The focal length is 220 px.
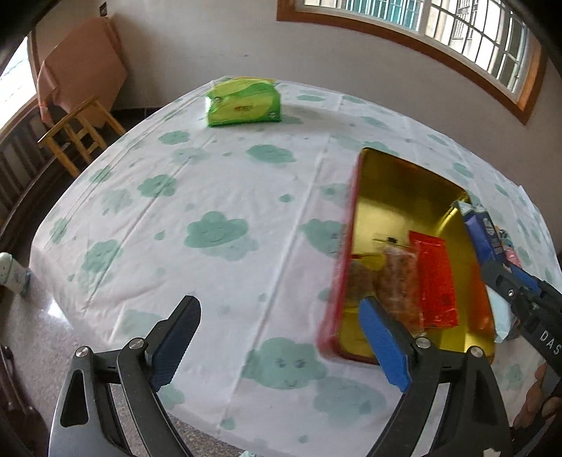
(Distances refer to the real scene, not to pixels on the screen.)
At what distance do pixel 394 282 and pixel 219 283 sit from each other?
158mm

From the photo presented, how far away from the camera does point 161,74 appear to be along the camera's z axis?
1.16m

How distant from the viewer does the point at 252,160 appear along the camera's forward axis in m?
0.28

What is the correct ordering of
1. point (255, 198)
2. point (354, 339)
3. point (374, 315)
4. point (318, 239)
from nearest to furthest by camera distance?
1. point (374, 315)
2. point (354, 339)
3. point (318, 239)
4. point (255, 198)

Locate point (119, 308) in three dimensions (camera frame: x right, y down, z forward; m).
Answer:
(-0.159, 0.069, 0.164)

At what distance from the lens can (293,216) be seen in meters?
0.23

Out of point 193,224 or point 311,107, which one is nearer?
point 193,224

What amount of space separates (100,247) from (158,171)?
137mm

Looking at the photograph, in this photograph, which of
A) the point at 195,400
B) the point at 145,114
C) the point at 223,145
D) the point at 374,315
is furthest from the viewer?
the point at 145,114

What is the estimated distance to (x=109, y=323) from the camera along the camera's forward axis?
154 millimetres

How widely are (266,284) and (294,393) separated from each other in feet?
0.33

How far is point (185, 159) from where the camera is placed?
28.4 centimetres

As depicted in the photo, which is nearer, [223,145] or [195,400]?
[195,400]

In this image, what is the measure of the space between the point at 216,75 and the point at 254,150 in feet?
4.29

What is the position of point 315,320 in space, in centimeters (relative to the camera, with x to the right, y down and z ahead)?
(3.1, 6.9, 17.4)

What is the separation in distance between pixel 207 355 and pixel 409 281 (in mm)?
188

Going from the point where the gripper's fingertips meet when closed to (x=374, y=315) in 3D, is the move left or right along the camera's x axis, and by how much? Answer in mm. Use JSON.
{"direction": "right", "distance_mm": 45}

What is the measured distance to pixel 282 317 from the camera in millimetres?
175

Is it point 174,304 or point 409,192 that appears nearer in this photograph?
point 174,304

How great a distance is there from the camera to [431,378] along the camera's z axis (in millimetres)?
48

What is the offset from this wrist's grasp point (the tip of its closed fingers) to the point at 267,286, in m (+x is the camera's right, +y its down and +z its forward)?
(-0.011, 0.007, 0.059)

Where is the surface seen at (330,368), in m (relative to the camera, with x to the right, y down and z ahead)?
(0.042, 0.106, 0.151)

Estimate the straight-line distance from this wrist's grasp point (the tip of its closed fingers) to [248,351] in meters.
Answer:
0.07

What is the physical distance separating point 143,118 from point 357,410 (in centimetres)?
231.4

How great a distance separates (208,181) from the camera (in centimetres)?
25.9

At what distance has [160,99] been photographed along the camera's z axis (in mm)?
1357

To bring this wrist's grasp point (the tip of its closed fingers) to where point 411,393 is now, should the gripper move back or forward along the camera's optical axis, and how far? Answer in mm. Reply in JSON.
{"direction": "back", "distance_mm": 86}
